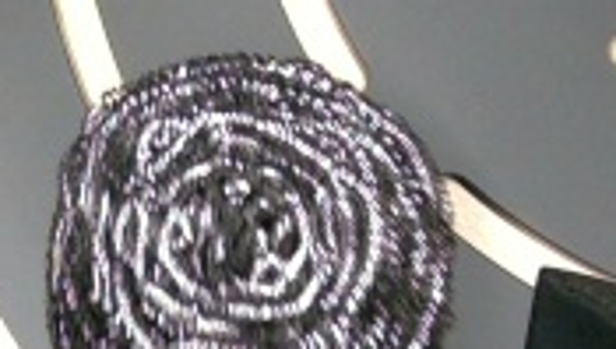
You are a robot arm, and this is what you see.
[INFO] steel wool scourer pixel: column 251, row 283
